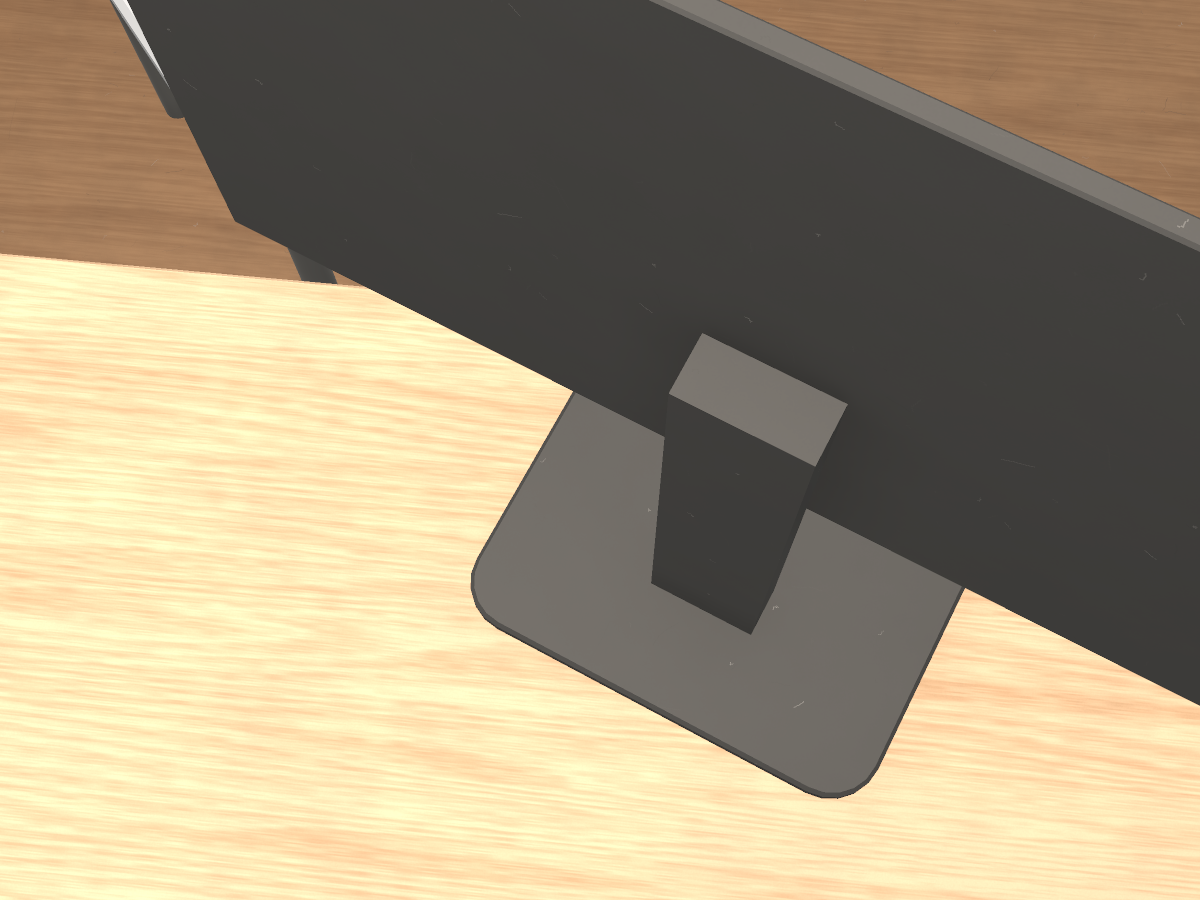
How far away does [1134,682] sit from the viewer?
31.76 inches

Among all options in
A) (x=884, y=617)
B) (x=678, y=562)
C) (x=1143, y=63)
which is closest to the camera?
(x=678, y=562)

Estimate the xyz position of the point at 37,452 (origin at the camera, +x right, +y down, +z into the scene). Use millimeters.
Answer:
(-289, 1, 848)

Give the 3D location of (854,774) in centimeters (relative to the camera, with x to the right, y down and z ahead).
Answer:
(12.1, 15.4, 78.4)

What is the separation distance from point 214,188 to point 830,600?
113.1cm

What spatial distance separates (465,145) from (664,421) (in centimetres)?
18.1

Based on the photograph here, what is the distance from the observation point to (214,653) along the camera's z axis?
2.673 feet

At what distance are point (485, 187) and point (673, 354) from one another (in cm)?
9.7

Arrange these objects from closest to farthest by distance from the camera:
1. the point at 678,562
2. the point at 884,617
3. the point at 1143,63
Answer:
the point at 678,562 < the point at 884,617 < the point at 1143,63

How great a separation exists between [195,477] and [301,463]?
5.4 cm

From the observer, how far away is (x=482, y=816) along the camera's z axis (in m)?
0.789

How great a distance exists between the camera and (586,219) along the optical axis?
533 mm

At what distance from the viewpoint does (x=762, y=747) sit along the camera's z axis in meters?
0.788

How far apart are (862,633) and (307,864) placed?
28.8cm

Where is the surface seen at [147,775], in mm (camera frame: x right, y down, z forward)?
(-218, 157, 796)

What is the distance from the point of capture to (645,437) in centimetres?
83.8

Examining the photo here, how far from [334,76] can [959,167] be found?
0.225 meters

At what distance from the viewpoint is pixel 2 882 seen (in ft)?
2.562

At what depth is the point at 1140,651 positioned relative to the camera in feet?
2.072

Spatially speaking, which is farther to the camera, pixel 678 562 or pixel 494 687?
pixel 494 687

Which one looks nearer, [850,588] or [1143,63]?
[850,588]

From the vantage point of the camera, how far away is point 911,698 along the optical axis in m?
0.797
